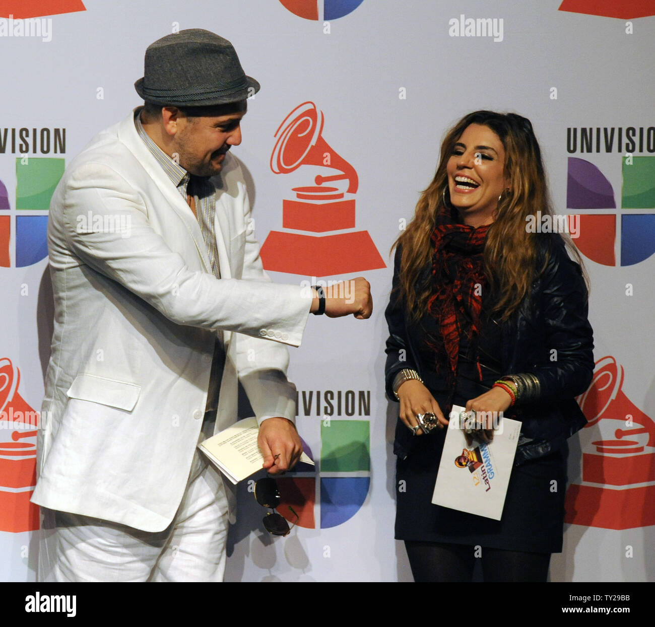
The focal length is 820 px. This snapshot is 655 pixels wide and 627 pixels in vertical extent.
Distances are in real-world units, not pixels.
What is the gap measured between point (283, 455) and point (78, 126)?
4.84 ft

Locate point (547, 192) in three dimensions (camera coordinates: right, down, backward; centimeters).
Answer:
(82, -45, -305)

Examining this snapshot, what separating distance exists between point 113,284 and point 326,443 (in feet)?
3.96

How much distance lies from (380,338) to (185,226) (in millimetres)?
1066

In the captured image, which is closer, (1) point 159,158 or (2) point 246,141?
(1) point 159,158

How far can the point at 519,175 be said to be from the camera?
2658 millimetres

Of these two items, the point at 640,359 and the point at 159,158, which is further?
the point at 640,359

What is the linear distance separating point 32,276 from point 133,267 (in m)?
1.03

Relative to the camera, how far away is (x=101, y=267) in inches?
93.0

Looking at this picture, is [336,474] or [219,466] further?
[336,474]

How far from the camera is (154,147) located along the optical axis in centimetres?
248

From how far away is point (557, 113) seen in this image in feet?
10.3

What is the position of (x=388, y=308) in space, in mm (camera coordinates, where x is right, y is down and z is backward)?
(213, -16, -2883)

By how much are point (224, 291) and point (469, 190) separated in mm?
917

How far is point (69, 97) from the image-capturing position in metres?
3.05

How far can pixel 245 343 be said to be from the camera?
2.79 metres

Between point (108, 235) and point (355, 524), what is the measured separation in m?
1.66

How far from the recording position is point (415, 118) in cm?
313

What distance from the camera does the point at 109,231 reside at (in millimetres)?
2232

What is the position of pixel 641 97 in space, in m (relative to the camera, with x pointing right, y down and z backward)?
(1.21, -0.83, -3.16)
